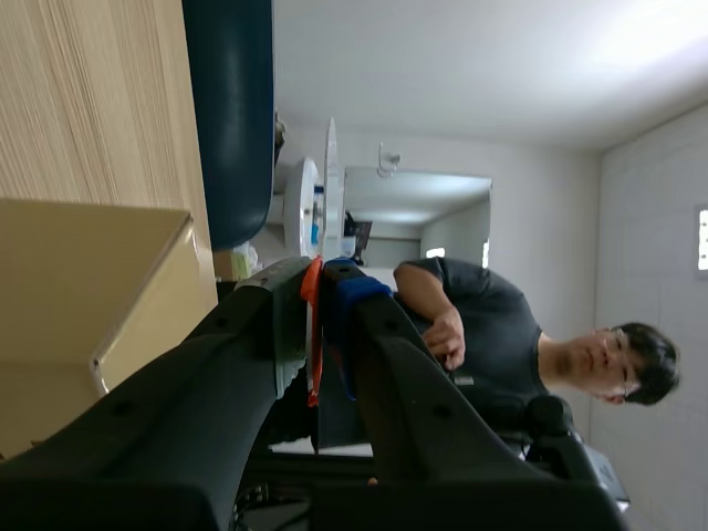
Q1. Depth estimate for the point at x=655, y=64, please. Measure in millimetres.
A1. The depth is 1690 mm.

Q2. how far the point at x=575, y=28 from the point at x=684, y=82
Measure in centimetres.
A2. Around 67.0 cm.

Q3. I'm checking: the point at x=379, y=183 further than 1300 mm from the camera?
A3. Yes

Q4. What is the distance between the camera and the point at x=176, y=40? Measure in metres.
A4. Around 0.422 m.

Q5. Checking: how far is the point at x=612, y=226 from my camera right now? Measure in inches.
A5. The camera is 100.0 in from the point at x=612, y=226.

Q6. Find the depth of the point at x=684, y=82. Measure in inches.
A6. Estimated at 70.8 in.

